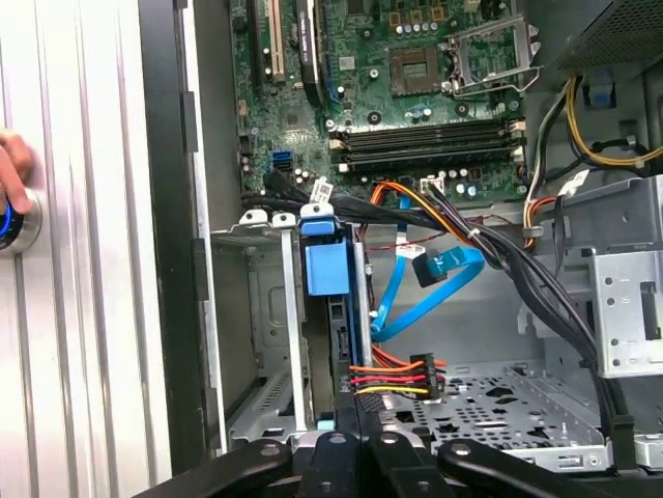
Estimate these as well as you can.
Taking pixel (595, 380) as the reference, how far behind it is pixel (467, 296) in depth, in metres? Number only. 0.138
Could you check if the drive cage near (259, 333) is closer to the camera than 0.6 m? yes
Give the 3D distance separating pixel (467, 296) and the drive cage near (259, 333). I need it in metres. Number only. 0.189
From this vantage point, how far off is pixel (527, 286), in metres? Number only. 0.249
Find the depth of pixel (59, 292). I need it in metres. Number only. 0.394
